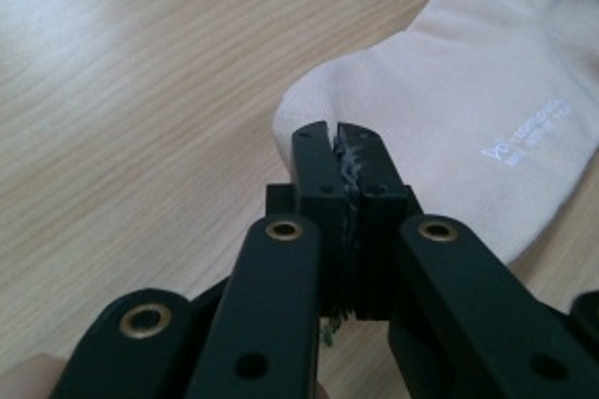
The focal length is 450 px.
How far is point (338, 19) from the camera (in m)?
0.210
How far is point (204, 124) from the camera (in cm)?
16.9
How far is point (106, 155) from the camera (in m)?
0.158
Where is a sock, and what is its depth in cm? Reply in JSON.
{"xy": [492, 91], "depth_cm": 17.2}
